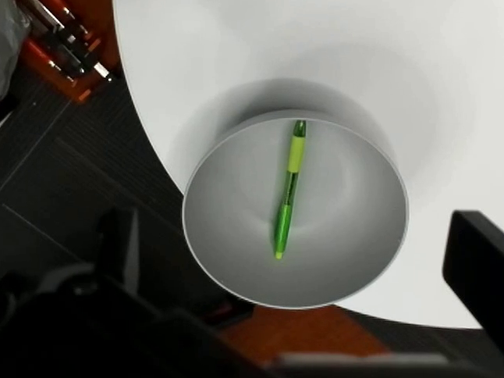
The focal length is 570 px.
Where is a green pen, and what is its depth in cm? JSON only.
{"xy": [283, 219], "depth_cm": 49.7}
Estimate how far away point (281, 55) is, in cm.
45.3
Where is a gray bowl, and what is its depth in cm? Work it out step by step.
Position in the image: (349, 209)
Edge pixels: (239, 296), (350, 129)
Size in the image = sqrt((350 - 239)^2 + (296 - 129)^2) = 201 px
Real size: about 16.4 cm
Depth = focal length * real size / size in the image = 570 * 16.4 / 201 = 46.5 cm
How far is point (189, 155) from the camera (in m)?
0.50
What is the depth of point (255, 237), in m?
0.51
